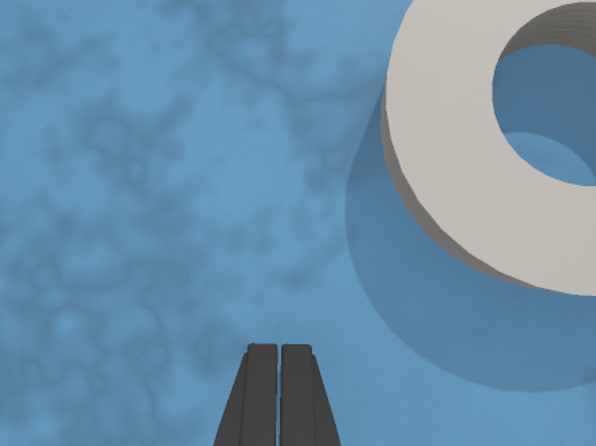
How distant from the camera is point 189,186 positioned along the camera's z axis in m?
0.118

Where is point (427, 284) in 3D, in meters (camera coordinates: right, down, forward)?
(0.026, 0.012, 0.112)

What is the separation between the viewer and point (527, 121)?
0.366ft

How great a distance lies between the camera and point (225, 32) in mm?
119

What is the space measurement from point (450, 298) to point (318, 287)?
27 millimetres

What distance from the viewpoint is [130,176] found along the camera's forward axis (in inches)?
4.69

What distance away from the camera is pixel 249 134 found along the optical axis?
0.117m

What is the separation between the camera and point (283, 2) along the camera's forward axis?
0.118 m

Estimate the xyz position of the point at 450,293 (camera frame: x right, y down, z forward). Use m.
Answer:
(0.030, 0.014, 0.111)

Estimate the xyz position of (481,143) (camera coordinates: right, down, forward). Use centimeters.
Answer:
(3.1, -1.4, 9.4)

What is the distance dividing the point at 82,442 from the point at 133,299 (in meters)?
0.031

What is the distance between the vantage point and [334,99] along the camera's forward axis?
116 millimetres

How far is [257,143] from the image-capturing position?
11.7cm

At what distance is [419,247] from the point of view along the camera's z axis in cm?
11.2
